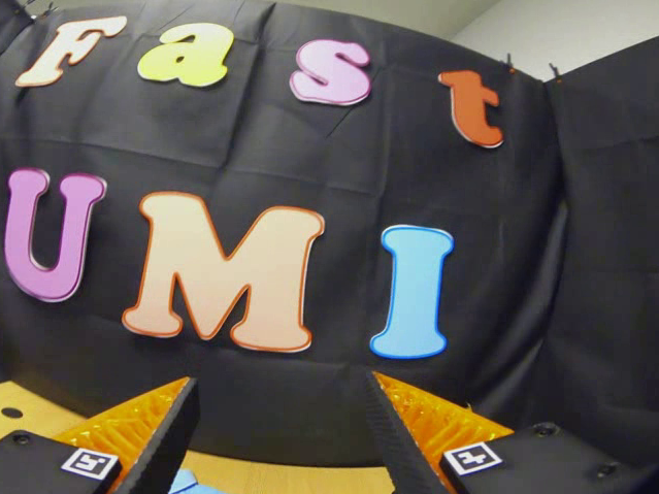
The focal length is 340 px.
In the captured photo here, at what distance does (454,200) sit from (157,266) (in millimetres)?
631

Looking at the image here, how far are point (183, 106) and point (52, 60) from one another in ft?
1.697

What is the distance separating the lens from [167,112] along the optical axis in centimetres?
58.9

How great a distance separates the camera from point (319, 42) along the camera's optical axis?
0.706 metres

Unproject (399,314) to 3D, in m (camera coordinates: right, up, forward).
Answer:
(0.139, -0.148, 0.624)

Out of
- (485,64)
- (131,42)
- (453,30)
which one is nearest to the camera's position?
(131,42)

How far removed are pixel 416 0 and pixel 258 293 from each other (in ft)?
6.802

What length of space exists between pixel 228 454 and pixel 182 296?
414mm

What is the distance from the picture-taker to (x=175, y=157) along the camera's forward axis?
1.907 ft

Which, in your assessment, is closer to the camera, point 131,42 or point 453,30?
point 131,42

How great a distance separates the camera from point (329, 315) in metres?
0.604

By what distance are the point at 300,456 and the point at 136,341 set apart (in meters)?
0.442

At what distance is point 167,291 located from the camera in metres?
0.547

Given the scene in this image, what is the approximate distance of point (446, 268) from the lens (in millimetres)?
660

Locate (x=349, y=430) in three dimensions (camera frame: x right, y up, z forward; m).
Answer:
(0.055, -0.436, 0.593)

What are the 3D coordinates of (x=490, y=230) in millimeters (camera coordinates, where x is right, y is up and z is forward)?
(373, 38, 696)

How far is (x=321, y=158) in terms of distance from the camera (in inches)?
25.41

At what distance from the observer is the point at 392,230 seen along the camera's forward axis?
0.648 meters

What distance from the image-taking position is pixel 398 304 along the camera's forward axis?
2.055 feet

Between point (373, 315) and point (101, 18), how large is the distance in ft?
3.978

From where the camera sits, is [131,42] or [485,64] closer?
[131,42]

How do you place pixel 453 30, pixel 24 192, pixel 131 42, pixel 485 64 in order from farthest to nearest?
pixel 453 30
pixel 485 64
pixel 131 42
pixel 24 192

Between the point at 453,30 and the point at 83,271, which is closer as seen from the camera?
the point at 83,271
